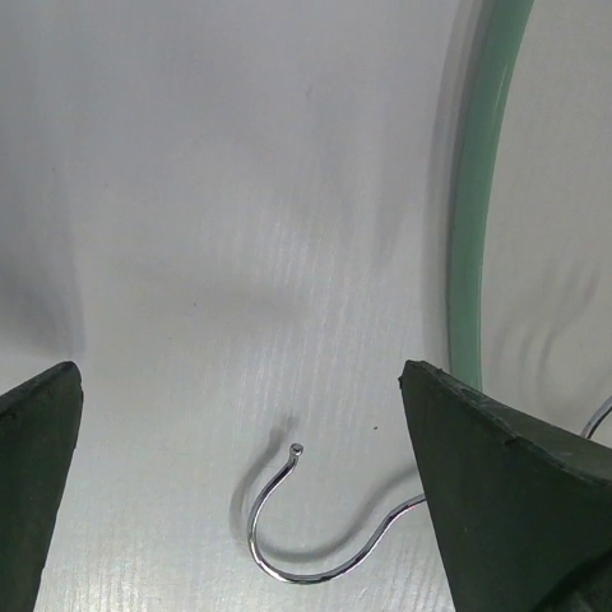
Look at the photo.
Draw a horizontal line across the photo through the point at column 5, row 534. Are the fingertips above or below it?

above

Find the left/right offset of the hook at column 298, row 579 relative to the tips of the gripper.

right: 2.0 cm

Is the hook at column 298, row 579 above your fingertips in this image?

no

